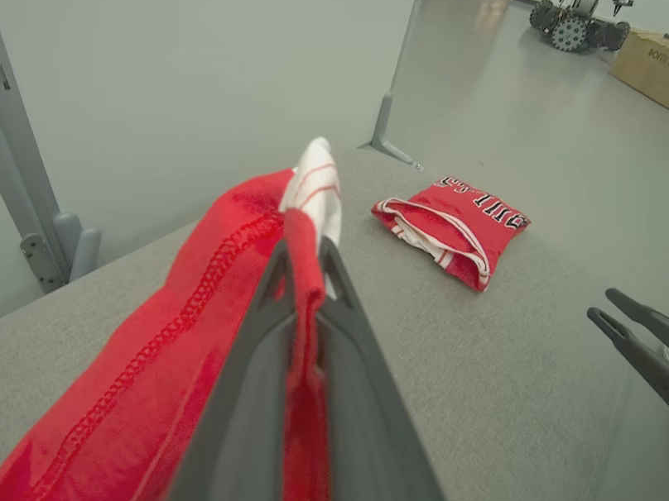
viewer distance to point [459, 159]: 1.60 meters
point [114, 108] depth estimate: 0.61 meters
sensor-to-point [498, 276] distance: 0.53 meters
